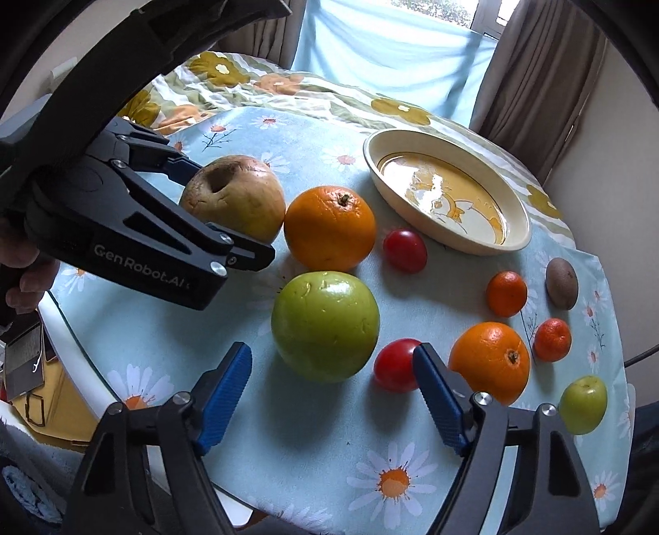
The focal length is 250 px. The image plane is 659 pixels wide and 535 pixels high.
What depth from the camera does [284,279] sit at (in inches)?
6.63

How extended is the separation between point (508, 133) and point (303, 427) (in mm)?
1585

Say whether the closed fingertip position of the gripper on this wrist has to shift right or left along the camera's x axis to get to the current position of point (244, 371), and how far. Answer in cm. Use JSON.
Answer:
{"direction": "left", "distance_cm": 3.8}

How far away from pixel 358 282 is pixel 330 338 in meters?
0.032

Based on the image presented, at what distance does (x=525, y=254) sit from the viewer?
8.99 inches

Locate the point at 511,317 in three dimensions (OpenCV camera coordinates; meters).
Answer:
(0.158, 0.031, 0.179)

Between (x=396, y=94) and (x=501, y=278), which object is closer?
(x=501, y=278)

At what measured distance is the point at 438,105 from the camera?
112.7 centimetres

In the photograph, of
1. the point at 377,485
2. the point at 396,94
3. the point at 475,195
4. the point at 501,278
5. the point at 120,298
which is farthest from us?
the point at 396,94

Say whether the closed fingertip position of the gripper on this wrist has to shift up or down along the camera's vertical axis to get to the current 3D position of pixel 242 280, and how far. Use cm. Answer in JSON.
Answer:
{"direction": "up", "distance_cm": 3.7}

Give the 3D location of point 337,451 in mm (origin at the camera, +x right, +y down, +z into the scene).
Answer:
(4, 92, 114)

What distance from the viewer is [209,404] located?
0.215 ft

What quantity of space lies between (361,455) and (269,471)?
1.96 inches

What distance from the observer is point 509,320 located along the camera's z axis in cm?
17.7

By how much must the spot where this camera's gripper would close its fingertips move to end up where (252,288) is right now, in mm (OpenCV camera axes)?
(-52, -32, 32)

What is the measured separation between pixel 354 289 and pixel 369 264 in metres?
0.075

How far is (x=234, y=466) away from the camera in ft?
0.327

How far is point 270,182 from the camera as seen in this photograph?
0.137 meters

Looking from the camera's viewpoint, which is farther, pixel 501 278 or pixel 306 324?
pixel 501 278

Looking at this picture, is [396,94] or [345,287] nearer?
[345,287]

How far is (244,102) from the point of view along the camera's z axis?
77.2 centimetres

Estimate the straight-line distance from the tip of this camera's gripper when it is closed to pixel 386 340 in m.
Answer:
0.043

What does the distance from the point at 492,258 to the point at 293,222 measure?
0.636 feet

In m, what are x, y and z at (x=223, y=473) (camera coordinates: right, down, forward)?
(-0.057, 0.102, 0.096)

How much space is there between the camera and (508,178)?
740 millimetres

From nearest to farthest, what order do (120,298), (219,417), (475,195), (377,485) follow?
(219,417), (377,485), (120,298), (475,195)

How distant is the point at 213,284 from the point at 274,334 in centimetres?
4.6
